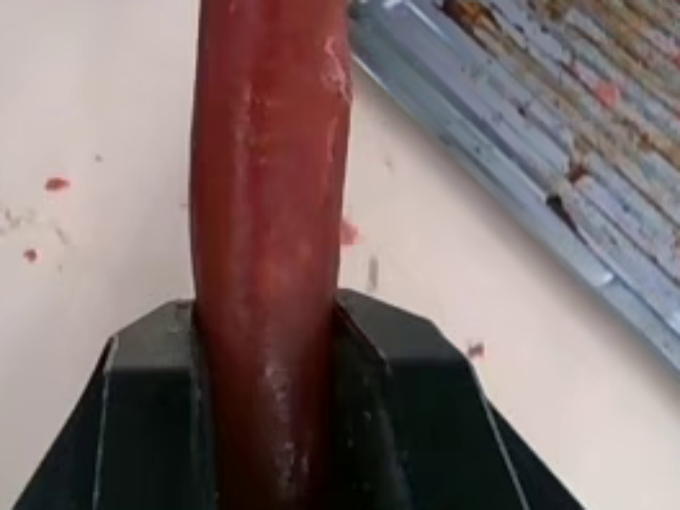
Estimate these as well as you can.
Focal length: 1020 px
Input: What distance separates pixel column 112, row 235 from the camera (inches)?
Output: Approximately 9.9 inches.
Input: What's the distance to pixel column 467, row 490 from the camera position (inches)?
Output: Estimated at 2.7 inches.
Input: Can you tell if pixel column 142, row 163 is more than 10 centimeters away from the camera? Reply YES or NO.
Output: YES.
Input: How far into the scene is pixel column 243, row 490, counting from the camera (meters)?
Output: 0.085 meters, roughly.
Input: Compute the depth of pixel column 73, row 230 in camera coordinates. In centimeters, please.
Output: 25.2 centimeters or so.
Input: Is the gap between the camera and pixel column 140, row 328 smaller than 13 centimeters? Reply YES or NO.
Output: YES.
